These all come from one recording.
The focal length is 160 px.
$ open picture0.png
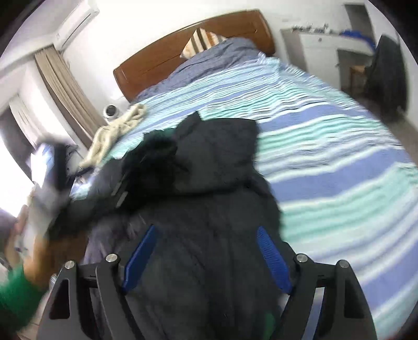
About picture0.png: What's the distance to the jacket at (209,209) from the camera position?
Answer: roughly 21.3 centimeters
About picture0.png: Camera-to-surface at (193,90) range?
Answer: roughly 87.4 centimeters
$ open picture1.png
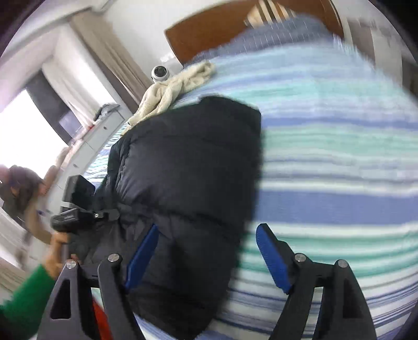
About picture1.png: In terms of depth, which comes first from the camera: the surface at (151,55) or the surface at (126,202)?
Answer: the surface at (126,202)
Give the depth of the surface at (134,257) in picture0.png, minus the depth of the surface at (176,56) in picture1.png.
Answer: -125.2 centimeters
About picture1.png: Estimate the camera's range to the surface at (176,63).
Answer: roughly 151.9 centimeters
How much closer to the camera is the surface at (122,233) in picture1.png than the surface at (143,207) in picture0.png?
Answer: 7.0 centimeters
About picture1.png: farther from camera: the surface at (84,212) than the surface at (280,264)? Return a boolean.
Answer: true
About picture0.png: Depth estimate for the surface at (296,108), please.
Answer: roughly 34.0 centimeters
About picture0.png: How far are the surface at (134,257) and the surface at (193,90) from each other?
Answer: roughly 100.2 centimeters
